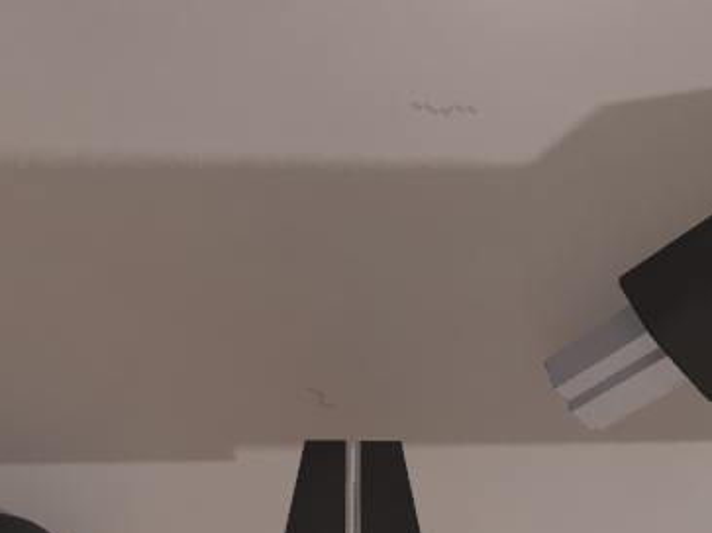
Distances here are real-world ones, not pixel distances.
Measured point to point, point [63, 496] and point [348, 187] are 8.6 cm apart.
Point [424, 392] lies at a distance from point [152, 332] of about 4.5 cm.
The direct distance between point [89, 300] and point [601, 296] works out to 7.7 cm.
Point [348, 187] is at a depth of 8.5 cm.
